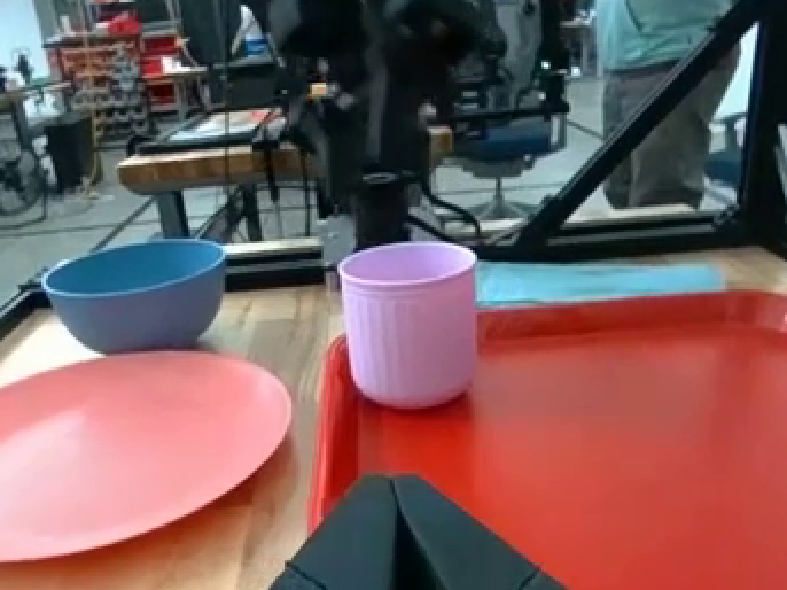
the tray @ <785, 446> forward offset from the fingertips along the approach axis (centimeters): 28.1
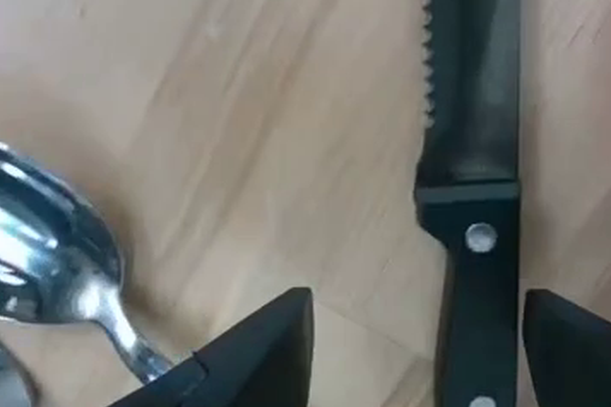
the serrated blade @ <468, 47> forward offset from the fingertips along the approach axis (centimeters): 0.9
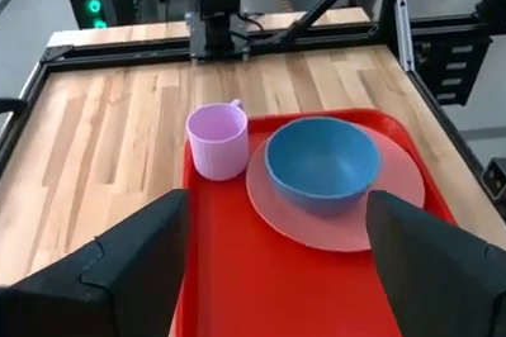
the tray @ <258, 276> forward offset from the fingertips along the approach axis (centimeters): 31.4
